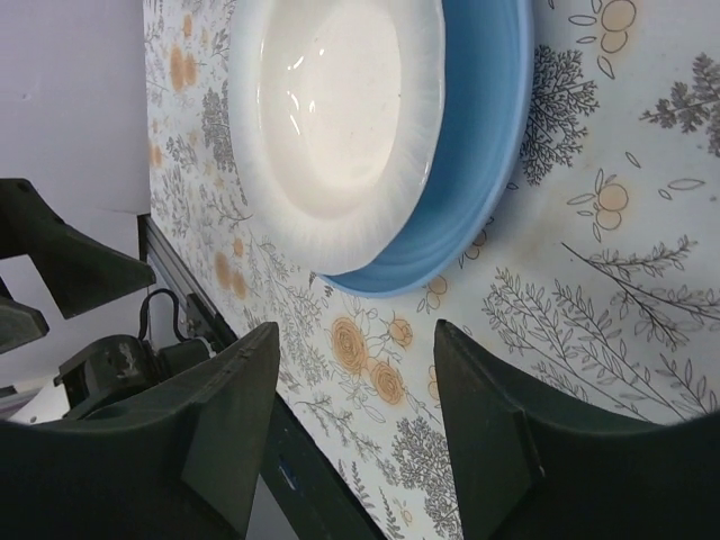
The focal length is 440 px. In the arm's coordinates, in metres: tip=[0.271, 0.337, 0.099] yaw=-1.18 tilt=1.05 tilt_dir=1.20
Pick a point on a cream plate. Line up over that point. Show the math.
Cream plate: at (335, 90)
Where the gripper would land: (502, 291)
Error right in the image: about -0.109 m
Error up in the image: about 0.098 m
Image right, in the arm's axes = (cos(yaw), sin(yaw)) = (cos(-1.18), sin(-1.18)) = (0.381, -0.925)
Image up, in the arm's axes = (-sin(yaw), cos(yaw)) = (0.925, 0.381)
Move = error right * image right + error up * image up = -0.109 * (0.381, -0.925) + 0.098 * (0.925, 0.381) = (0.049, 0.138) m
Target = tip + move = (0.271, 0.337) + (0.049, 0.138) = (0.320, 0.475) m
Length of the move = sqrt(0.049^2 + 0.138^2) = 0.146 m
Lined up to begin with (within 0.02 m)? 0.146 >= 0.02, so no
